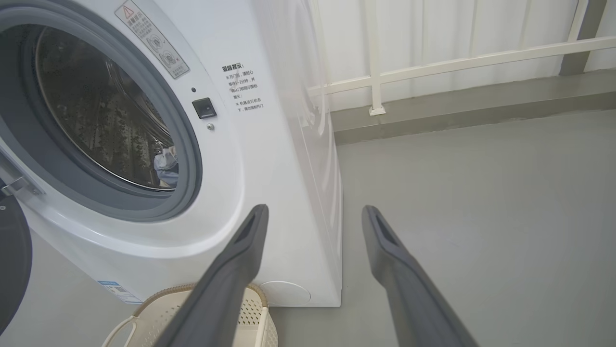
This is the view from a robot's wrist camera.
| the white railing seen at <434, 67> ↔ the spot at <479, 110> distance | 25.8 cm. |
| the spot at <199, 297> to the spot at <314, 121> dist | 38.0 cm. |
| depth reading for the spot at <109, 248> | 45.0 cm. |
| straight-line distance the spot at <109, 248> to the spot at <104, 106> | 37.3 cm. |
